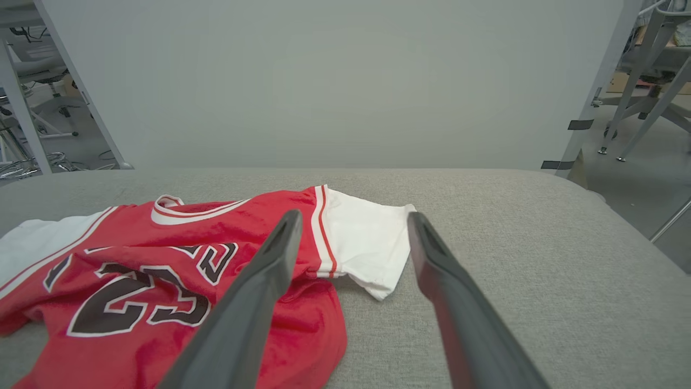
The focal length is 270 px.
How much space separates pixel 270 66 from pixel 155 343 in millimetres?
546

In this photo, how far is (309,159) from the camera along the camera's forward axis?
0.684 m

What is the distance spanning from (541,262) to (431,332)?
146 mm

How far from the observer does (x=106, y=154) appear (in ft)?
4.933

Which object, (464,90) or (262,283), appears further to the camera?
(464,90)

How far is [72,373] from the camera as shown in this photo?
151 millimetres

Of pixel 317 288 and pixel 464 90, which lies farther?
pixel 464 90

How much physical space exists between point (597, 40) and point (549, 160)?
24.3 cm

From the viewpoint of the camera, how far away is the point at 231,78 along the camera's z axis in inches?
23.46

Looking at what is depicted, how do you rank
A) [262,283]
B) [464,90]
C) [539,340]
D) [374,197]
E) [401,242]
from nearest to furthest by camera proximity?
[262,283]
[539,340]
[401,242]
[374,197]
[464,90]

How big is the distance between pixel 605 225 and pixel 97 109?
111.7 centimetres

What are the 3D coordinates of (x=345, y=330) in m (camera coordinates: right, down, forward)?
(0.001, 0.103, 0.197)

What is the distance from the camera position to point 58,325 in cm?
18.2

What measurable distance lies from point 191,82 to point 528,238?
2.384ft

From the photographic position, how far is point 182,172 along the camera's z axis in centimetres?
46.4

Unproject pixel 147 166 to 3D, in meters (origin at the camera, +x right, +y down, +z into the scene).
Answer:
(-0.606, -0.081, 0.794)

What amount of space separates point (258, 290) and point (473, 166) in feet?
2.111

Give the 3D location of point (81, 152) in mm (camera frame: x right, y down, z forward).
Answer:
(-1650, -258, 1583)

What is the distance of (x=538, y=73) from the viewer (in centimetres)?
49.0

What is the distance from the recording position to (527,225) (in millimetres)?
308

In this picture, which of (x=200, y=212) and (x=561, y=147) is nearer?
(x=200, y=212)

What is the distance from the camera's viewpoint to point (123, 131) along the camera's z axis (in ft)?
2.410

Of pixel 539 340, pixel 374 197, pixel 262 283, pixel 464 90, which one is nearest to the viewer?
pixel 262 283
